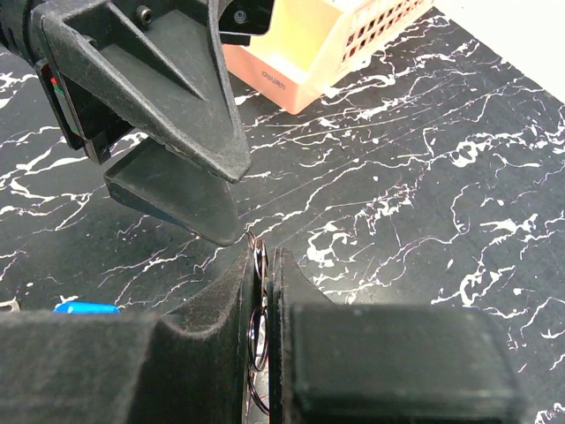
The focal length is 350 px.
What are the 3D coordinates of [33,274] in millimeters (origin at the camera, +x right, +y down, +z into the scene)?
(-191, 45, 262)

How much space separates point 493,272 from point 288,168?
0.673ft

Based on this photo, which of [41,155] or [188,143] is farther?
[41,155]

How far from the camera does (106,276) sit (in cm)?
26.6

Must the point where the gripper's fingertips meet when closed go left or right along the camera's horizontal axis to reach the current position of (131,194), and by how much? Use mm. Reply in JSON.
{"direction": "left", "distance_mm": 70}

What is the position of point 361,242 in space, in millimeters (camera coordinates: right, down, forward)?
(68, 24, 302)

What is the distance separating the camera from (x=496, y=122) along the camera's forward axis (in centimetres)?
39.5

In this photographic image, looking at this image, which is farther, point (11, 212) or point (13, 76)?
point (13, 76)

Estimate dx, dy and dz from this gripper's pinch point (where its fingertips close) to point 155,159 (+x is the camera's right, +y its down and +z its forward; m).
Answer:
(-0.060, -0.047, 0.036)

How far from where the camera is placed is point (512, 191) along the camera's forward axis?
34.7 centimetres

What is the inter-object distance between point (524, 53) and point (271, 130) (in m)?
0.371

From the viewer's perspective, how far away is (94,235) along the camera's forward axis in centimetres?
28.2

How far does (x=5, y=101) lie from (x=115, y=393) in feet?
1.406

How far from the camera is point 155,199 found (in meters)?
0.173

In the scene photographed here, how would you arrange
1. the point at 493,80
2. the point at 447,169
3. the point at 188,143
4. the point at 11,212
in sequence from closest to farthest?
the point at 188,143, the point at 11,212, the point at 447,169, the point at 493,80

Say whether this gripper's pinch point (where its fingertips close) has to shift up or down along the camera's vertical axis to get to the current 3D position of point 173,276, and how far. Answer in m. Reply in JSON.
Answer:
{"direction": "down", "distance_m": 0.031}

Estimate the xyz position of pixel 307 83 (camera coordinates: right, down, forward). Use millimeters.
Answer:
(24, -131, 343)

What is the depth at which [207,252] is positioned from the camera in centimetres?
28.4

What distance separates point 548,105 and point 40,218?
55.9cm

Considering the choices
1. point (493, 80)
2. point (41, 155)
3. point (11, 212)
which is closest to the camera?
point (11, 212)

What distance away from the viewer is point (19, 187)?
29.7 cm

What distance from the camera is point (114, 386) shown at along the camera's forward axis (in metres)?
0.029

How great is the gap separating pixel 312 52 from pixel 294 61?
0.032 meters

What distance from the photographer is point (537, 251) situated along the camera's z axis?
1.033ft

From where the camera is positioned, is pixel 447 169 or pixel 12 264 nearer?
pixel 12 264

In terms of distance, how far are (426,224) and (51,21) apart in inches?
11.82

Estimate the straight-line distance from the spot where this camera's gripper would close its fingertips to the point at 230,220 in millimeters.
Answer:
35
